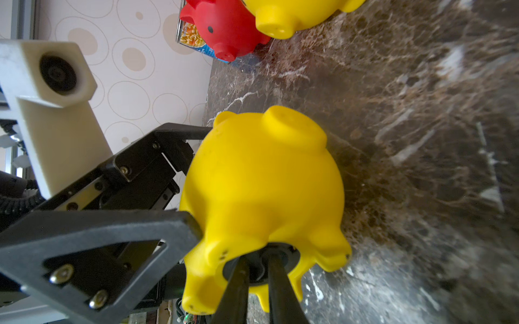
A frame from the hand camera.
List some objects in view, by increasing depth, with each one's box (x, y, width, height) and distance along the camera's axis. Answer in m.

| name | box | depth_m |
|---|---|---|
| red piggy bank | [180, 0, 91, 62] | 0.220 |
| blue food box | [176, 0, 53, 63] | 0.347 |

